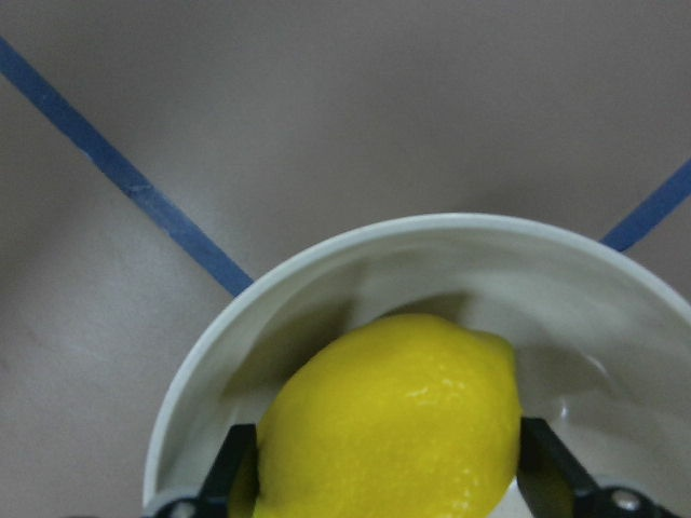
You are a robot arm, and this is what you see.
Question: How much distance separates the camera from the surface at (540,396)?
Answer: 186 millimetres

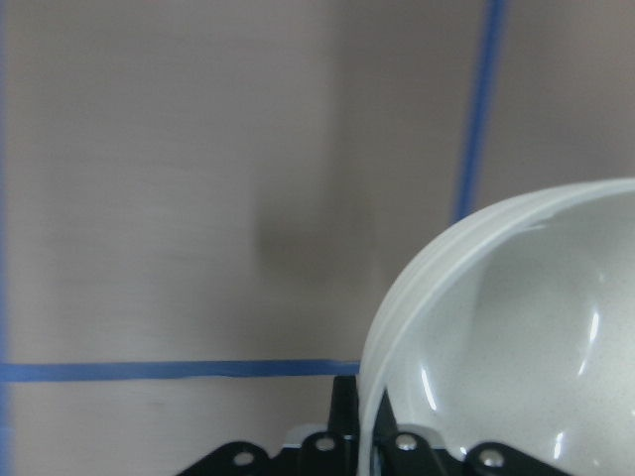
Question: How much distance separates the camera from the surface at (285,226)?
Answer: 243 millimetres

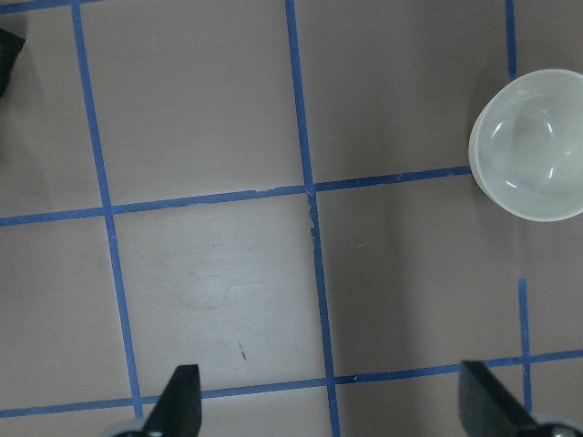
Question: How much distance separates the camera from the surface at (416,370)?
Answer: 520 millimetres

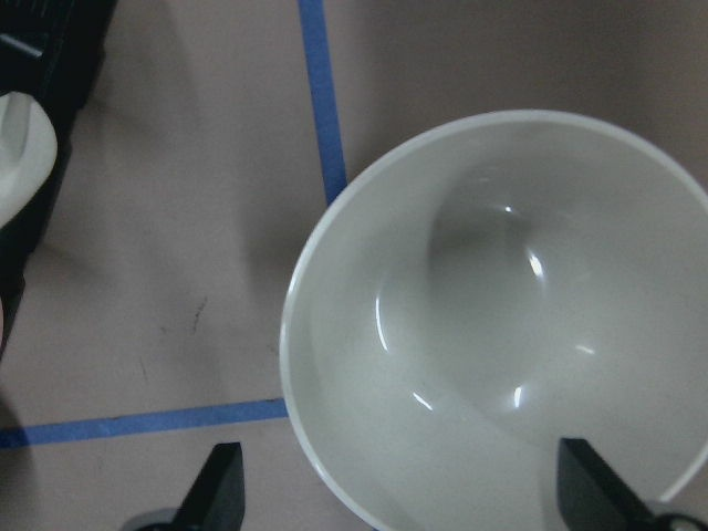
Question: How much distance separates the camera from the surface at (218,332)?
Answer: 236 millimetres

